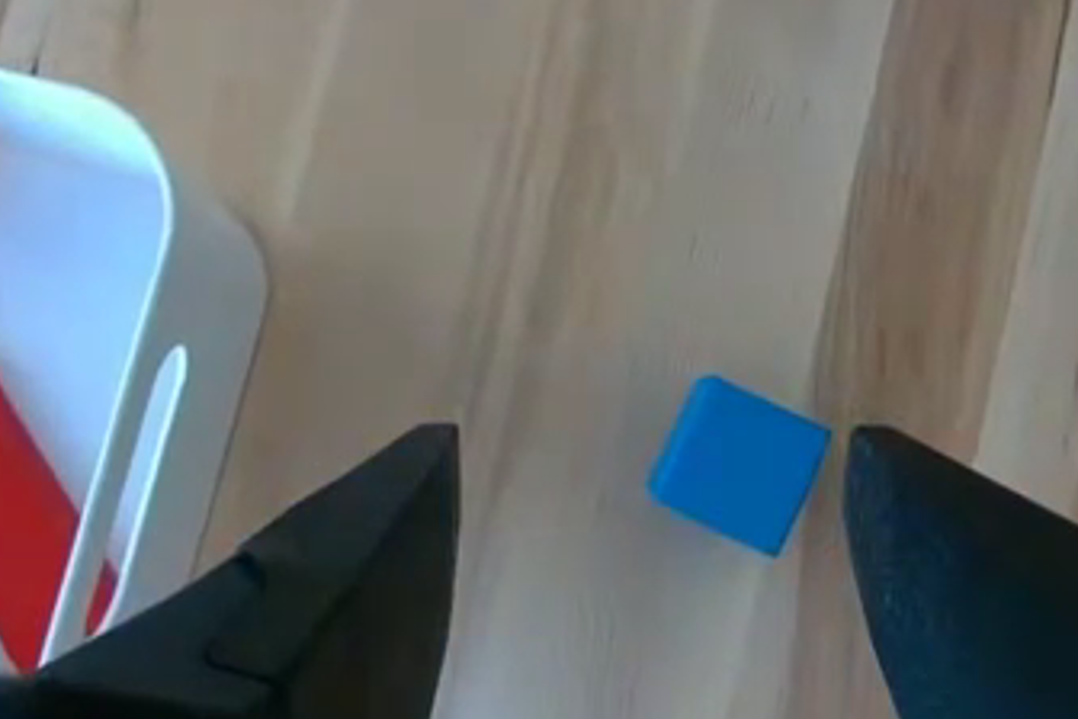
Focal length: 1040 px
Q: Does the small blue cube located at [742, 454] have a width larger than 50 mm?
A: no
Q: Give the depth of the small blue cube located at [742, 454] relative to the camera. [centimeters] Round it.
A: 23 cm
